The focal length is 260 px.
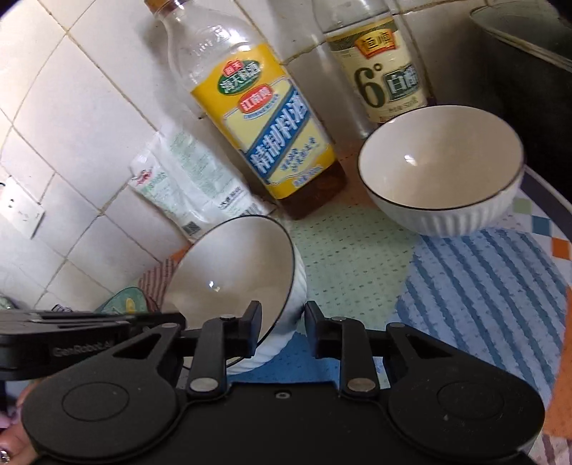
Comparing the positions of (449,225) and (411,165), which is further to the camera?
(411,165)

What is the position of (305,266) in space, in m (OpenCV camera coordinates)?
(0.020, 0.015, 0.225)

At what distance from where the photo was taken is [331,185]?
251mm

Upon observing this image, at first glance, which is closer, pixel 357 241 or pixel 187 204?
pixel 357 241

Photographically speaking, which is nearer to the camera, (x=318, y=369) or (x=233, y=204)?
(x=318, y=369)

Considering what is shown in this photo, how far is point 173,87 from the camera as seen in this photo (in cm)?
22.2

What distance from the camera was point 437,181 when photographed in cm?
17.6

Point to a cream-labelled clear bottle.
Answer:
(379,68)

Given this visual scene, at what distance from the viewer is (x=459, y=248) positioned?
0.511 ft

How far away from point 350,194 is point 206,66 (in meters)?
0.17

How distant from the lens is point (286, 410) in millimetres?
51

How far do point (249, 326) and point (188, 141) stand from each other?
0.740 ft

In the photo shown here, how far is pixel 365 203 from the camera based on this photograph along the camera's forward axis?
231mm

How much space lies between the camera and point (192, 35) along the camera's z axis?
156 millimetres

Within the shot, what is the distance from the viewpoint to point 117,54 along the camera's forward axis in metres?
0.18

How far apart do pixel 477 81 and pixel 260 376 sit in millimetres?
419

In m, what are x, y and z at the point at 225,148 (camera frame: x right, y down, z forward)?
(-0.061, -0.106, 0.265)

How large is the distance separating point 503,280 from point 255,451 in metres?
0.17
